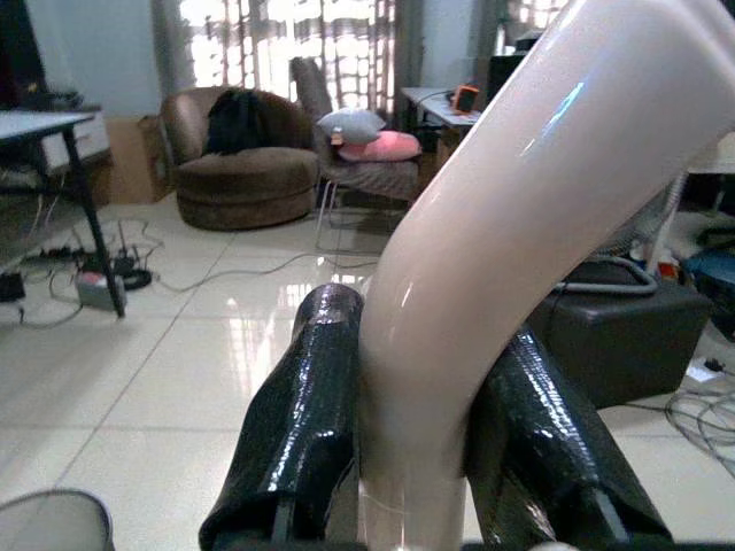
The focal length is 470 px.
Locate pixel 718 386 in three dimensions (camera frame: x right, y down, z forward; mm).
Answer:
(919, 294, 1210)

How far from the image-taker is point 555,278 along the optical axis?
0.06 metres

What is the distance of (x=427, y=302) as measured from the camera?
62 mm

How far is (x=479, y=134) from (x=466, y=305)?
0.02 meters

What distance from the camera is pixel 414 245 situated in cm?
6.4

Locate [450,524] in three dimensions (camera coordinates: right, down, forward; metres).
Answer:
(0.016, 0.048, 0.088)

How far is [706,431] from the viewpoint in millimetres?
1085

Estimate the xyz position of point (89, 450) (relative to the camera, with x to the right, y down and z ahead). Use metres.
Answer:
(-0.619, 0.393, 1.025)

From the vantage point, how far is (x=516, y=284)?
60 millimetres

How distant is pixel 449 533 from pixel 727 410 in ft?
4.58

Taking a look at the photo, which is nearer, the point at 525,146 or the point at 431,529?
the point at 525,146

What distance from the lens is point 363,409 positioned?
2.97 inches

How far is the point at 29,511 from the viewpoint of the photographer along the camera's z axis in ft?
2.25

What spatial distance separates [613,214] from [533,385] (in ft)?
0.08

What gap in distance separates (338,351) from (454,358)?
0.057 ft

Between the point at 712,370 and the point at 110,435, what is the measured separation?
1539 millimetres

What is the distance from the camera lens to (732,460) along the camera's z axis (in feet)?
3.33

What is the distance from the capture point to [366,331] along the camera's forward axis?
71 millimetres

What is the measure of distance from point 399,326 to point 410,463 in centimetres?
2.5

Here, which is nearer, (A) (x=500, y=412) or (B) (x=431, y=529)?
(A) (x=500, y=412)
